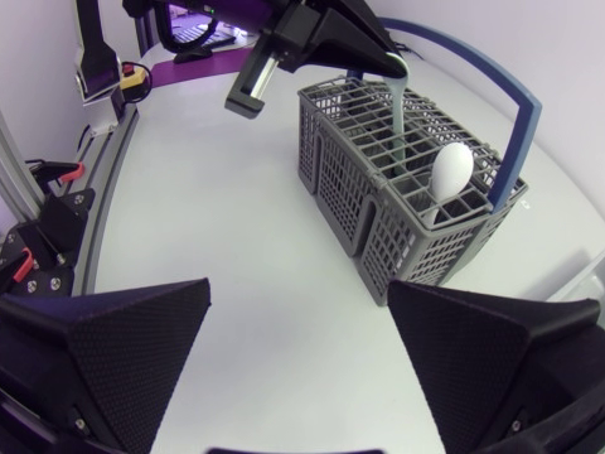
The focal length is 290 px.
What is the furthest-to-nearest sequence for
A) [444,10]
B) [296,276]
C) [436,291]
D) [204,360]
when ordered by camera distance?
[444,10] > [296,276] > [204,360] > [436,291]

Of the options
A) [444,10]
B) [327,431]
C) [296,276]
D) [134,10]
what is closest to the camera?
[134,10]

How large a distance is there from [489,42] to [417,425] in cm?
87.1

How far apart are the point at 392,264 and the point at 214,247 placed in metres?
0.184

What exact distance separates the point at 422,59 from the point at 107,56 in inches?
37.80

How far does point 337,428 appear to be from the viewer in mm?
188

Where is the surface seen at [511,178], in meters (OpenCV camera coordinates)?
(0.142, -0.031, 0.156)

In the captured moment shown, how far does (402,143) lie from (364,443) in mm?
252

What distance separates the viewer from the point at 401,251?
7.85 inches

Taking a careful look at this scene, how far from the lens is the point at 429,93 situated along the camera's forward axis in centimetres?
60.9

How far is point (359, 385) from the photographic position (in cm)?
21.2

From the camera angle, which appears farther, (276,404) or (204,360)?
(204,360)

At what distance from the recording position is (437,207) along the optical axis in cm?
18.4

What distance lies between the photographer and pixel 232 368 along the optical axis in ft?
0.716

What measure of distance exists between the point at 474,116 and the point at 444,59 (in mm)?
355

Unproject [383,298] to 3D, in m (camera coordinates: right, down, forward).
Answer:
(0.074, 0.065, 0.248)

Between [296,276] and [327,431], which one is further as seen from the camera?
[296,276]

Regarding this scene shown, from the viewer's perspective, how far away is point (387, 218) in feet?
0.677

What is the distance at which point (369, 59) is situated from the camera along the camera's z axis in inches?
6.27

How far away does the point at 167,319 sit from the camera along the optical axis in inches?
2.68

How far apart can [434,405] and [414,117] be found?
10.17 inches

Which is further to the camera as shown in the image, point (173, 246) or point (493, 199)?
point (173, 246)

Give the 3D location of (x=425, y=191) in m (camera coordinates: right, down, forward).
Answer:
(0.087, -0.025, 0.190)
